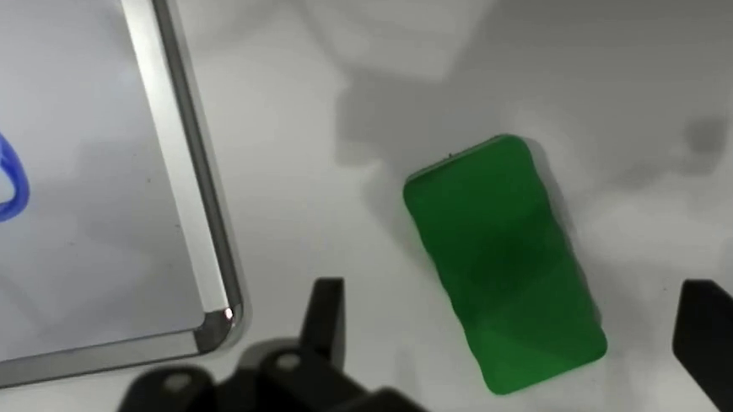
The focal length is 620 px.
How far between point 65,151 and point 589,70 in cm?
22.8

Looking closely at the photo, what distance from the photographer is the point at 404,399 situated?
0.314 ft

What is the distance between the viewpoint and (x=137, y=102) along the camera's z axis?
0.272 m

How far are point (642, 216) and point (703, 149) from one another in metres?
0.037

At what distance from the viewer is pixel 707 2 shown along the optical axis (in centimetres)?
24.7

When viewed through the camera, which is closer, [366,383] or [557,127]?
[557,127]

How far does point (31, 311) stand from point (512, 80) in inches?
9.53

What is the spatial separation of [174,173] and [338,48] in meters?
0.090

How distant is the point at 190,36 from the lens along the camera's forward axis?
267 mm

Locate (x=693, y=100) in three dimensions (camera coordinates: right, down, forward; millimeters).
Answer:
(136, -44, 253)

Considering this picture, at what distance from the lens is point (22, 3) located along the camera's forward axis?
0.883 ft

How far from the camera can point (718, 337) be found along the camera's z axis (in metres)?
0.135

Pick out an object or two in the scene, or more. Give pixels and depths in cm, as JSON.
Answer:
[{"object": "green duster", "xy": [507, 264], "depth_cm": 25.6}]

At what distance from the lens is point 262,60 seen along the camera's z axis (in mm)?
267

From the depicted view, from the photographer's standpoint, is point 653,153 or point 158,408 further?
point 653,153

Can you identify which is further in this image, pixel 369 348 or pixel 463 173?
pixel 369 348

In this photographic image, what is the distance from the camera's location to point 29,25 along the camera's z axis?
27.1 centimetres

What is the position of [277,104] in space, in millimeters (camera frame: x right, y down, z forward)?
(-38, -44, 269)
